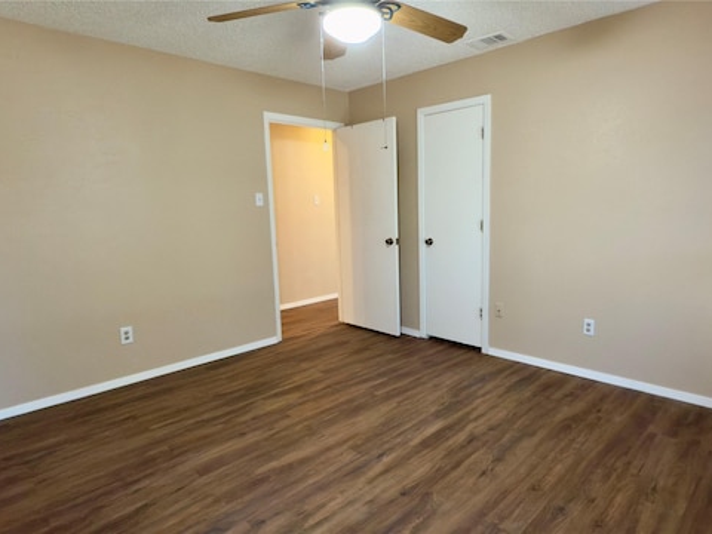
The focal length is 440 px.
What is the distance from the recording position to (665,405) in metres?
2.63

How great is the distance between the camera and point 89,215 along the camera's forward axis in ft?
10.4

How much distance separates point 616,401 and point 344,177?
3.10 m

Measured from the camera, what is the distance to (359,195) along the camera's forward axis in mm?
4419

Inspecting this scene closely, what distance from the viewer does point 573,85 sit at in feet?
9.68

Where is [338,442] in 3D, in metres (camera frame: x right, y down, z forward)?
(-0.09, 0.98, 2.46)

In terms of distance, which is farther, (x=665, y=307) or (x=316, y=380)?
(x=316, y=380)

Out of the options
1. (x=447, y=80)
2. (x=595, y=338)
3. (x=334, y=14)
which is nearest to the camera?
(x=334, y=14)

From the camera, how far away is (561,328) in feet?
10.6

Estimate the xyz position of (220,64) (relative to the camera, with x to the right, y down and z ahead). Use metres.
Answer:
(-1.09, -1.64, 3.66)

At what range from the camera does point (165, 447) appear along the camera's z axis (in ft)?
8.28

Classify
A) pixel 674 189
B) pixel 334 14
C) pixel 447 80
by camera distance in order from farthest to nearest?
pixel 447 80
pixel 674 189
pixel 334 14

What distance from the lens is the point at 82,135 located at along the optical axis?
123 inches

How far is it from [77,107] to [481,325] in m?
3.39

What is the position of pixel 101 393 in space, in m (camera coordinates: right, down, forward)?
(-1.80, 0.90, 3.28)

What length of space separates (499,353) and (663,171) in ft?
5.97

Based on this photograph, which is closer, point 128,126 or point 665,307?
point 665,307

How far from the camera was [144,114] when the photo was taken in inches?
133

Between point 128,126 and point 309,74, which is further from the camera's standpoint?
point 309,74

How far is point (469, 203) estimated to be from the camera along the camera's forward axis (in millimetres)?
3665

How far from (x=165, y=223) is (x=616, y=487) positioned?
11.1 feet

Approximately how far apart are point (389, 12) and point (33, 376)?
311cm

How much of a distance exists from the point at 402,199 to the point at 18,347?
3124mm
